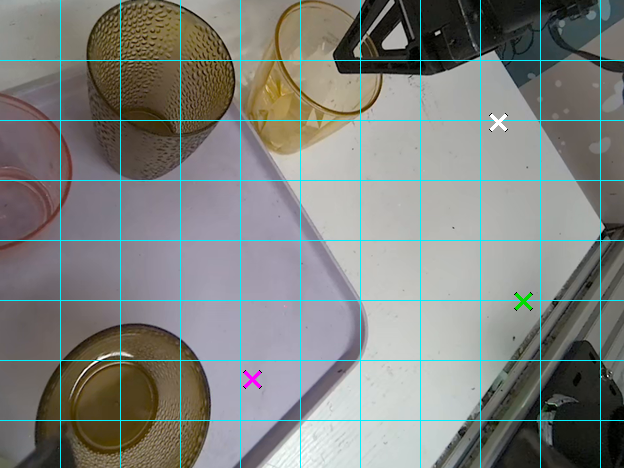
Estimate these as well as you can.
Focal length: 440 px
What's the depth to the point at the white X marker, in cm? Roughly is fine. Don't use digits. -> fifty-one centimetres
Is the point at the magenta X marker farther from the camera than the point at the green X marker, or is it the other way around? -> the point at the green X marker
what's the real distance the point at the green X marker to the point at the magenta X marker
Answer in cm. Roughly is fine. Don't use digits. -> twenty-nine centimetres
